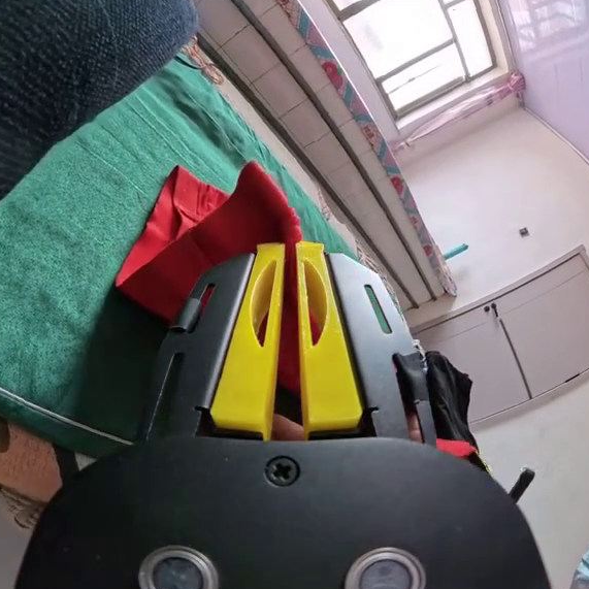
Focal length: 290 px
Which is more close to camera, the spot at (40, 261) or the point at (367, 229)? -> The spot at (40, 261)
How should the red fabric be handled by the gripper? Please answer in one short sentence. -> Grasp a fold of the fabric gently and lift it slowly so that it does not snag or slip.
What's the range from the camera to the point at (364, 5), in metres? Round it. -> ~2.9m
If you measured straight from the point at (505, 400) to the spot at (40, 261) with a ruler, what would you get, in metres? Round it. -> ~4.3m
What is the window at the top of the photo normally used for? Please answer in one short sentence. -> It is normally used to let daylight and fresh air into the room.
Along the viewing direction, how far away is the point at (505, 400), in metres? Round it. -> ~3.0m
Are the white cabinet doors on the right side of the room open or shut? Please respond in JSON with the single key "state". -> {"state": "shut"}
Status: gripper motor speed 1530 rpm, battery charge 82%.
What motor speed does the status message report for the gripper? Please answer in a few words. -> 1530 rpm
